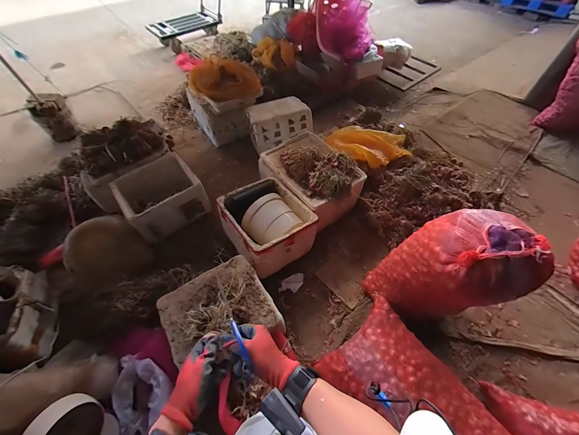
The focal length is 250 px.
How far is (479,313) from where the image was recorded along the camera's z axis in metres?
1.571

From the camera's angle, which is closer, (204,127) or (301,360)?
(301,360)

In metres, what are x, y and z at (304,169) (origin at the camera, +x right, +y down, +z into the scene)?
(0.095, -0.299, 1.572)

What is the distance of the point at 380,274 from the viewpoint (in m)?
1.464

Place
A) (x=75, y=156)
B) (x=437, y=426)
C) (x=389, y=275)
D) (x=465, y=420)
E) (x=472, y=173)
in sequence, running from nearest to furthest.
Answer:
(x=437, y=426) < (x=465, y=420) < (x=389, y=275) < (x=75, y=156) < (x=472, y=173)

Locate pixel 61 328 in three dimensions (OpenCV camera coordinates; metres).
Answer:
(-1.141, 0.553, 1.259)

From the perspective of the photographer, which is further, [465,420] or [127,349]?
[127,349]

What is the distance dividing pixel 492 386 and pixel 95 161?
8.217ft

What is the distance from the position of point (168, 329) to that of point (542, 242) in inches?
57.01

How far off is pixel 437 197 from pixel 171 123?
252.9cm

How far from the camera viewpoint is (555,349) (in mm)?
1483

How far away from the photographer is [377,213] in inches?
69.48

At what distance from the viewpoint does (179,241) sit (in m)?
1.644

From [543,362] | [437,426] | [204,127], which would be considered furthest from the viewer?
[204,127]

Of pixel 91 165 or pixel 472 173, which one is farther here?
pixel 472 173

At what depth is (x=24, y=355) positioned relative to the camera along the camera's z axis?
1122 millimetres

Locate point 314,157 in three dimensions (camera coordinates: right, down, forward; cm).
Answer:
(17.1, -40.4, 168.9)

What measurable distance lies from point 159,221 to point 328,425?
1.528 metres

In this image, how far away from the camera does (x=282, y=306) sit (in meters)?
1.459

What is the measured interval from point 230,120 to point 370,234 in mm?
1555

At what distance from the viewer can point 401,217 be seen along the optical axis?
1813 millimetres

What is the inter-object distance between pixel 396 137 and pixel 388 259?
1.165 meters

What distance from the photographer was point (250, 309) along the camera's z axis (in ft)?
3.756
